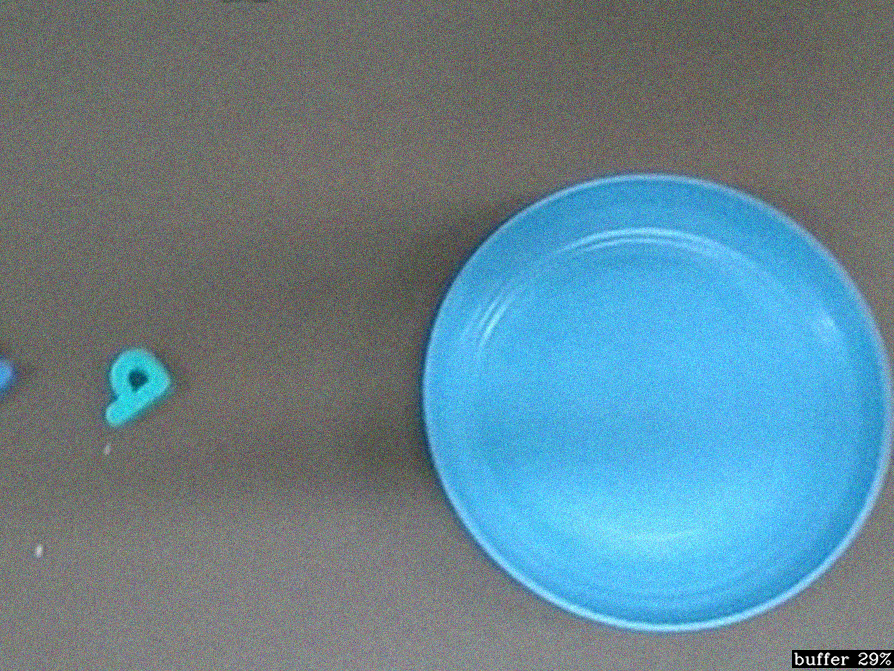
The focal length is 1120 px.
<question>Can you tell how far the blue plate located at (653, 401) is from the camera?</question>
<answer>around 48.6 cm</answer>
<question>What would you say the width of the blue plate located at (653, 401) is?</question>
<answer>around 19.9 cm</answer>
